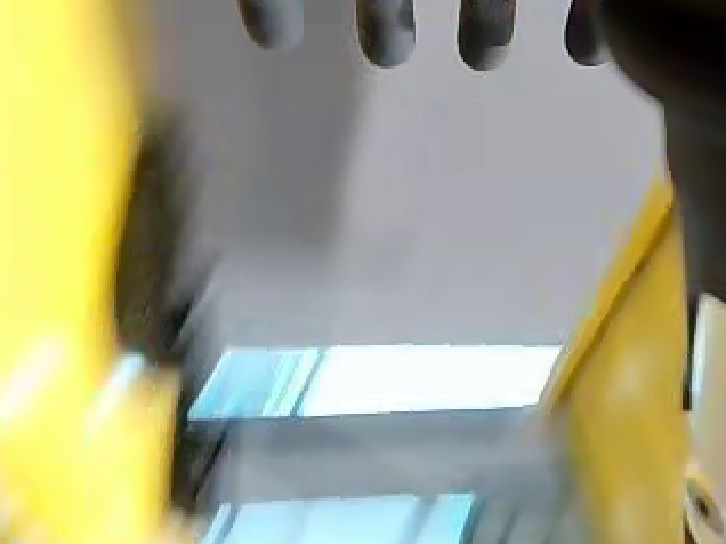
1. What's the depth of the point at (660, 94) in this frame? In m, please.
~0.060 meters.
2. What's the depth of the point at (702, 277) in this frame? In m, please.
~0.074 meters.
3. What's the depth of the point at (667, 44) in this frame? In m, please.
~0.056 meters.
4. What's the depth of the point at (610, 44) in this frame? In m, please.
~0.064 meters.
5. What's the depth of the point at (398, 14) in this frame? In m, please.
~0.180 meters.
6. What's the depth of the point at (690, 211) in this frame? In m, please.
~0.071 meters.
